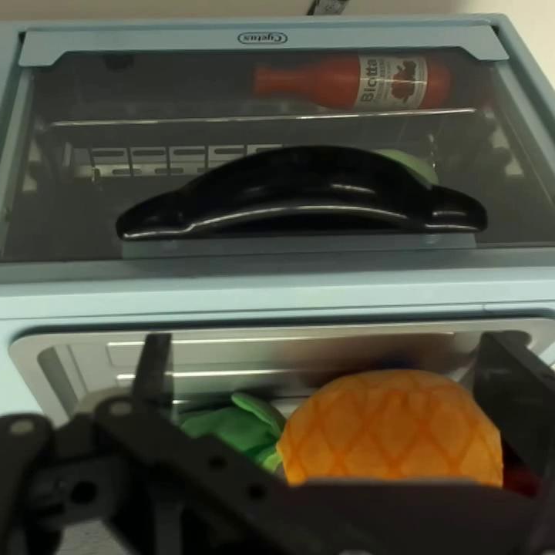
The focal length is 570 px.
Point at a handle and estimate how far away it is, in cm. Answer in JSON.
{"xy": [297, 190], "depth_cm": 19.3}
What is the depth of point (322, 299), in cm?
21.3
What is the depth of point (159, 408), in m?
0.13
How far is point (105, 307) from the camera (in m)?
0.21
